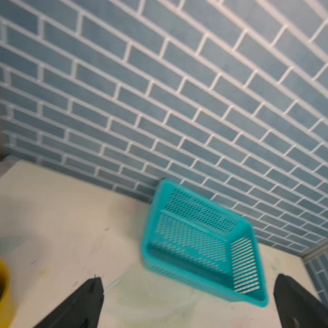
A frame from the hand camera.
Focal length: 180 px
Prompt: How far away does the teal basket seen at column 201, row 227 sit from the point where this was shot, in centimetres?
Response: Estimated at 67.1 centimetres.

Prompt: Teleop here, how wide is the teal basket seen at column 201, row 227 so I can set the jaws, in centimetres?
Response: It measures about 25.0 centimetres.

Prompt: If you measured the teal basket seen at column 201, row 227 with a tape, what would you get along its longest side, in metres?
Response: I'd put the teal basket seen at column 201, row 227 at 0.366 metres.

